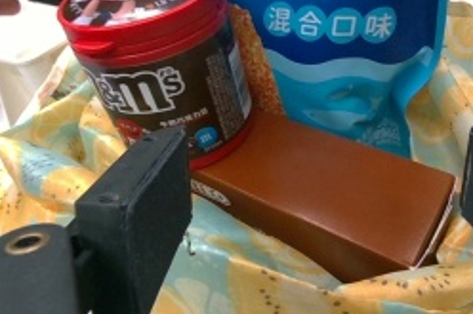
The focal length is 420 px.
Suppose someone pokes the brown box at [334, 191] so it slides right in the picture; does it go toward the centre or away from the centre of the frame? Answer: Away from the centre.
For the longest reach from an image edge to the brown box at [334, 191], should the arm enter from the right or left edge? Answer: Left.
